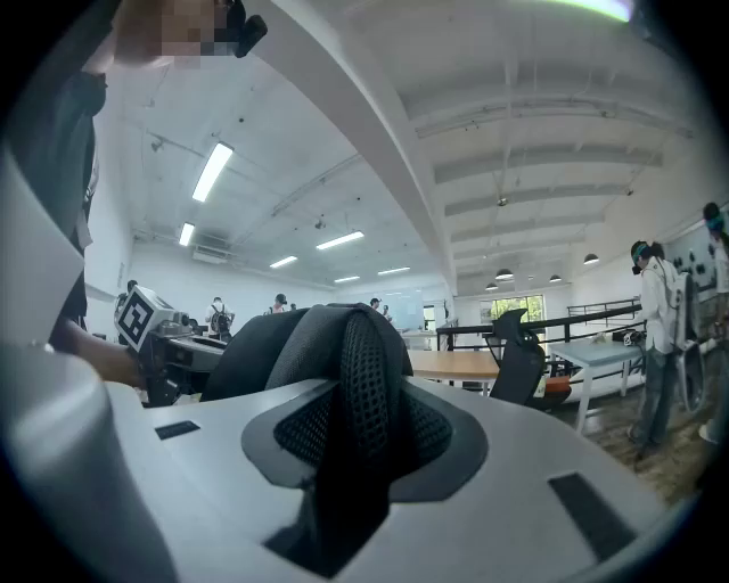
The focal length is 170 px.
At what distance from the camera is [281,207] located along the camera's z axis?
308.5 centimetres

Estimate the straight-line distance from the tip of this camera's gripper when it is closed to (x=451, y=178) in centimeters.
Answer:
356.8

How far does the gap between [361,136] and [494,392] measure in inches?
67.82

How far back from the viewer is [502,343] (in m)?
1.485

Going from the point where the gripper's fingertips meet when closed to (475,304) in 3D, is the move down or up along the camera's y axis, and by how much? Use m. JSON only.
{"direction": "down", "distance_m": 0.501}

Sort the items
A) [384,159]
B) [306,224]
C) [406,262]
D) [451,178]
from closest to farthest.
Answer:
[384,159] < [451,178] < [306,224] < [406,262]

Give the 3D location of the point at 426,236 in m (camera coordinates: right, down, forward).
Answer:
(0.789, -0.714, 2.075)

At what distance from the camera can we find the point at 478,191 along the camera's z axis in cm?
315.0

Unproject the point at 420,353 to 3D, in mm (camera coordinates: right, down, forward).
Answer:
(654, 716, 1893)

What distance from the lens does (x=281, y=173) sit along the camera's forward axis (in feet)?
7.654

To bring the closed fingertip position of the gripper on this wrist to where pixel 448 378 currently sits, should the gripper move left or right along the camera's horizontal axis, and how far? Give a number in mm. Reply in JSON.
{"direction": "right", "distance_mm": 623}

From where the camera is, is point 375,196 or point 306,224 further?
point 306,224

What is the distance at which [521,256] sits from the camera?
5.749 meters

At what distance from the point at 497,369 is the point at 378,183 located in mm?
3329

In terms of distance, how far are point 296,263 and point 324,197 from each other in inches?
154.11

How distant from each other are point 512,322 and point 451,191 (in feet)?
11.972

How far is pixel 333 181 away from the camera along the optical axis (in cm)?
281.2

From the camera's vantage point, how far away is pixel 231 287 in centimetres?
492.2

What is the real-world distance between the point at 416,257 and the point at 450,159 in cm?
437.1

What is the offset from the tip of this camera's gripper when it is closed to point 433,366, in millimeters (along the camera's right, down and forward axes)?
(589, 575, 1235)

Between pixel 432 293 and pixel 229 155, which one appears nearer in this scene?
pixel 229 155

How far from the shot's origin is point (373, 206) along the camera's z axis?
3675 mm

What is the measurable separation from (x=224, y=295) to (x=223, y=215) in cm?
280.0

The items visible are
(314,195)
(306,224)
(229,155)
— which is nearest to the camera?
(229,155)

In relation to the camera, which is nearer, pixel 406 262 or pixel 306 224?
pixel 306 224

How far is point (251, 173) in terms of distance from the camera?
219.7cm

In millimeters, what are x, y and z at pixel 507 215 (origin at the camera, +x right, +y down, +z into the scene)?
(3989, -2138, 3779)
